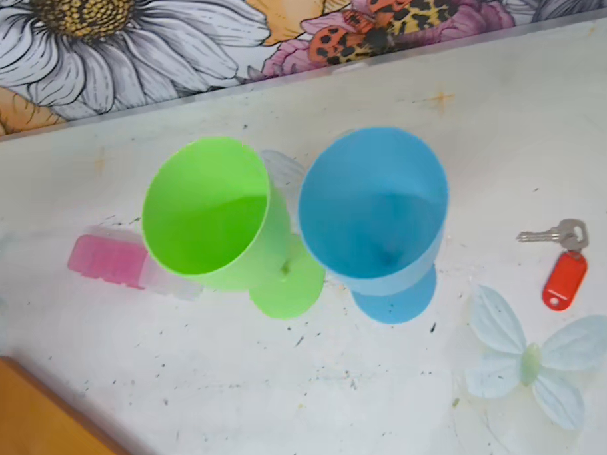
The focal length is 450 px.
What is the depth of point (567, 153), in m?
0.388
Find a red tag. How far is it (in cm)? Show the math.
Pixel: (570, 268)
Edge pixels: (550, 308), (578, 253)
Size in the image = √((578 - 550)² + (308 - 253)²) = 62 px
True size ≈ 4.8 cm
Depth = focal length · true size / size in the image = 450 · 4.8 / 62 = 34.8 cm
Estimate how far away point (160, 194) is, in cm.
28.5
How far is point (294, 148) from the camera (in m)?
0.452
